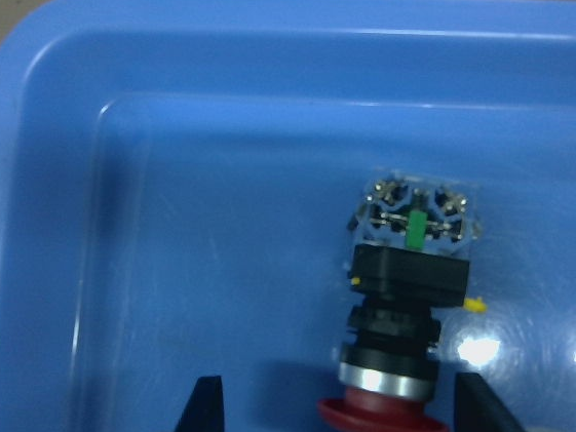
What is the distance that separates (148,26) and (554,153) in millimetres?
145

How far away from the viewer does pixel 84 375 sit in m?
0.16

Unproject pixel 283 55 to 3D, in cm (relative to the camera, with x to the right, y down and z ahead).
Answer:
(-0.1, -5.3, 15.7)

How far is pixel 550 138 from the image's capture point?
16.9 centimetres

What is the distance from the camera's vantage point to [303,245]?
6.61 inches

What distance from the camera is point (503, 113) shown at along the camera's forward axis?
6.72 inches

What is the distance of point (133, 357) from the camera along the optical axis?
164 mm

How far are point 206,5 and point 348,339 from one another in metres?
0.12

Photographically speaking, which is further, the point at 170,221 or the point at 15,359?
the point at 170,221

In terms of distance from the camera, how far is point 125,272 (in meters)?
0.17

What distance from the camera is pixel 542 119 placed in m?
0.17

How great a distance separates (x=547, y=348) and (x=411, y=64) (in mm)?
107

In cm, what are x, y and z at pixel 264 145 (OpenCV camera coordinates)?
(-0.9, -2.6, 17.3)

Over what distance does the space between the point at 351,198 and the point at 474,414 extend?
78mm

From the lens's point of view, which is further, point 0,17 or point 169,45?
point 0,17

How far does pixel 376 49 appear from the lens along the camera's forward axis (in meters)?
0.15

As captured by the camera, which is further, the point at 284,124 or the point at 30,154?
the point at 284,124

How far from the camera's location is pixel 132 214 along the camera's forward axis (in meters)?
0.17

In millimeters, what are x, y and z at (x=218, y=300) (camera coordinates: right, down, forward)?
(-24, 29, 166)

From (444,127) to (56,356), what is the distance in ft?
0.51

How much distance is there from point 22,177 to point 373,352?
0.387 ft
